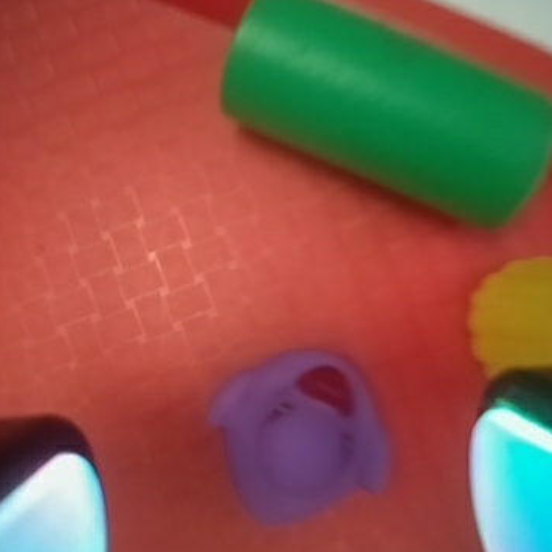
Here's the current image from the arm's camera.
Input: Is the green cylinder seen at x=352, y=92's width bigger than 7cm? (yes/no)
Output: No
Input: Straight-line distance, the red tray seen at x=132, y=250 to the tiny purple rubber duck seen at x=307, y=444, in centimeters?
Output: I get 5.8cm.
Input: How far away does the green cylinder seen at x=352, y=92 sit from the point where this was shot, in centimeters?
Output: Around 9.3cm.
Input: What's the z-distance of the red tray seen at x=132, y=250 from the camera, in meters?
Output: I'd say 0.115m.
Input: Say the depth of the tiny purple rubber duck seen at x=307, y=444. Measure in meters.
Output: About 0.090m.
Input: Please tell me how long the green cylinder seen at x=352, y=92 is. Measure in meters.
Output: I'd put the green cylinder seen at x=352, y=92 at 0.062m.
